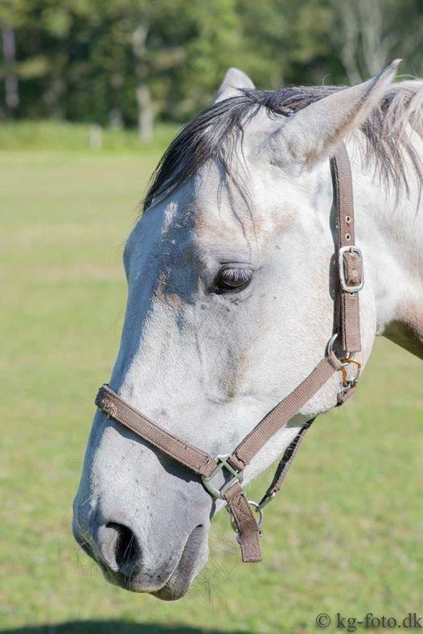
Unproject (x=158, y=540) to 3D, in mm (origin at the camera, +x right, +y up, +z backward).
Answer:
(-144, -609, -2072)

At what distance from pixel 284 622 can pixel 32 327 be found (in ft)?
25.4

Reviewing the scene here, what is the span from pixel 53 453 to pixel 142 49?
4964cm

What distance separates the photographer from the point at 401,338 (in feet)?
8.63

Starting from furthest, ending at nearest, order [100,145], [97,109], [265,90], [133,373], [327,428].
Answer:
[97,109] > [100,145] > [327,428] > [265,90] > [133,373]

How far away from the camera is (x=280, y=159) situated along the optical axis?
7.13ft

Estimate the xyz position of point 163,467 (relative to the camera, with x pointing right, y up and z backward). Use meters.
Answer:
(-0.13, -0.42, -2.12)

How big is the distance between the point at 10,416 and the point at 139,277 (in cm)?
583

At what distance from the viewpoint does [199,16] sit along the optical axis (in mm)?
51938

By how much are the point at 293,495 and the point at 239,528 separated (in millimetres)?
3709

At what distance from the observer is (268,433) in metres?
2.22

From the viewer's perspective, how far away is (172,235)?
2.17m

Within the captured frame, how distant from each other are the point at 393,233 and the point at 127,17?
2157 inches

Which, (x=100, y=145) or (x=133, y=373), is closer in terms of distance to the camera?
(x=133, y=373)

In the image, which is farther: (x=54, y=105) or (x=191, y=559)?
(x=54, y=105)

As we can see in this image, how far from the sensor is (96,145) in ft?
135

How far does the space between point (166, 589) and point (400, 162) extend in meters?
1.46

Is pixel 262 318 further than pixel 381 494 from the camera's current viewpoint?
No

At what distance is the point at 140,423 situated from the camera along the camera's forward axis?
2082mm

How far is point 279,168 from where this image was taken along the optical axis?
86.0 inches

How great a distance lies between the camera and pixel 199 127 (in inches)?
88.9

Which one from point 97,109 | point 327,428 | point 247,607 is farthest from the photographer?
point 97,109

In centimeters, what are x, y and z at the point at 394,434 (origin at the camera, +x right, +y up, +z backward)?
(170, -109, -704)
